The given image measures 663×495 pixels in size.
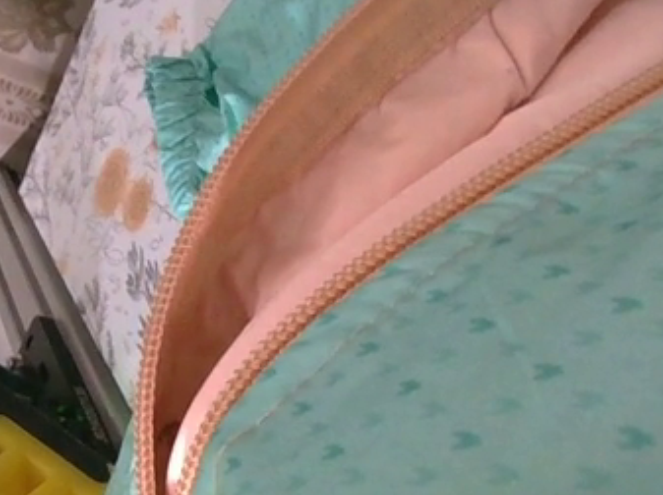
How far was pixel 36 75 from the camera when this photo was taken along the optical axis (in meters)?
0.593

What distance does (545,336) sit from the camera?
8.1 cm

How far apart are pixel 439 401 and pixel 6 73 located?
1.924ft

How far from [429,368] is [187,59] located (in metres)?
0.297

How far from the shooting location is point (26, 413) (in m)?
0.150

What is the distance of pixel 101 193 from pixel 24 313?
0.111 metres

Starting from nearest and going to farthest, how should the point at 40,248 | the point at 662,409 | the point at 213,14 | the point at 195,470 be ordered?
the point at 662,409 → the point at 195,470 → the point at 213,14 → the point at 40,248

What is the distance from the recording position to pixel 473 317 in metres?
0.088

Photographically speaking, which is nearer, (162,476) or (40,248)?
(162,476)

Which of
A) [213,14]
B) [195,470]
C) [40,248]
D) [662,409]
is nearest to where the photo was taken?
[662,409]

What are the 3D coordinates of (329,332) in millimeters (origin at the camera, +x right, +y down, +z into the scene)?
(0, 11, 96)

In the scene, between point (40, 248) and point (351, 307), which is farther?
point (40, 248)

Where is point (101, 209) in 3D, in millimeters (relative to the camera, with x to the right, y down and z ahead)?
(-130, -22, 424)

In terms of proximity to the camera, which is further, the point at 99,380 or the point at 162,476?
the point at 99,380

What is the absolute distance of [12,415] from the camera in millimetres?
148

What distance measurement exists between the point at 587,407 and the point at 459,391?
0.012 m

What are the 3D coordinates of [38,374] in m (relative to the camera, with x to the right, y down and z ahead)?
(-0.167, 0.072, 0.421)

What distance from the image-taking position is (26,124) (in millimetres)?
605

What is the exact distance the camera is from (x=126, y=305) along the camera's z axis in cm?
37.5

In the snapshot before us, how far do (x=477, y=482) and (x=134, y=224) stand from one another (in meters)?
0.340

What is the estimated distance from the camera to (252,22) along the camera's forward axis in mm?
339

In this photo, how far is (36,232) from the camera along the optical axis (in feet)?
1.633
